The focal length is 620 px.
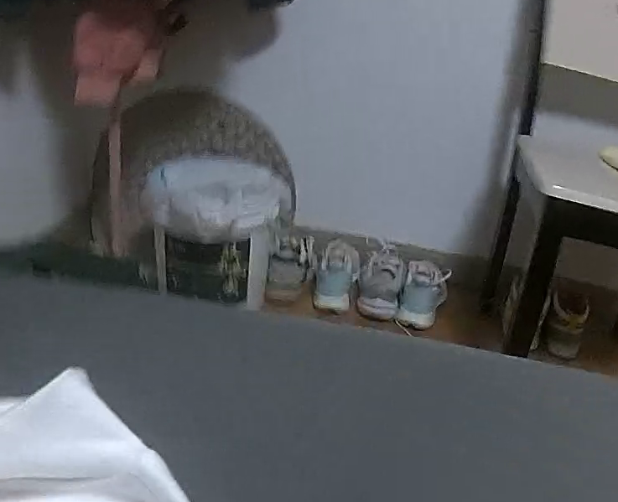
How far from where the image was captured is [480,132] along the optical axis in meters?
1.388

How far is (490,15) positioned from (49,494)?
1.357 meters

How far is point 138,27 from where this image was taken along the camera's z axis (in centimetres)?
110.6

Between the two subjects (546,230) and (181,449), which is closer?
(181,449)

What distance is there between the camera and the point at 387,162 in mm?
1461

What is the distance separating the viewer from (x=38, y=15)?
1074 mm

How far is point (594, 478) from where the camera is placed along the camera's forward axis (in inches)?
10.12

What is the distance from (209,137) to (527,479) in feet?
4.193

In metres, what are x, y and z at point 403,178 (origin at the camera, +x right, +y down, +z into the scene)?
(0.223, -0.176, 1.468)

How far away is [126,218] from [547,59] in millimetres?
1012

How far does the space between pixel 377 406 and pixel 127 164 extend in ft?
4.152

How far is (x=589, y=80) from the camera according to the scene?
124.6 cm

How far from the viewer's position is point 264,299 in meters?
1.342

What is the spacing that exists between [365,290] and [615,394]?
1029mm

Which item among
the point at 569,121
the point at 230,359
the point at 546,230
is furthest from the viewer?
the point at 569,121

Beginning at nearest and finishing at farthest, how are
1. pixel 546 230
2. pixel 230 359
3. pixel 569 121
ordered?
pixel 230 359
pixel 546 230
pixel 569 121

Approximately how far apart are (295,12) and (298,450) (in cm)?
128.2

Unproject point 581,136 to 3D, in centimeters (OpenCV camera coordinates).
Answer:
(60.5, -28.6, 130.2)

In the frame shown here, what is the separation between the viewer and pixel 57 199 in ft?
4.625

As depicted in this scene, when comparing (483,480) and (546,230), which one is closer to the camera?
(483,480)

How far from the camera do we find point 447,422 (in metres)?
0.282

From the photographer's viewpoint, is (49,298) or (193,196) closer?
(49,298)

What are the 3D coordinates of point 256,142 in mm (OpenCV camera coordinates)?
(-121, -257, 1447)
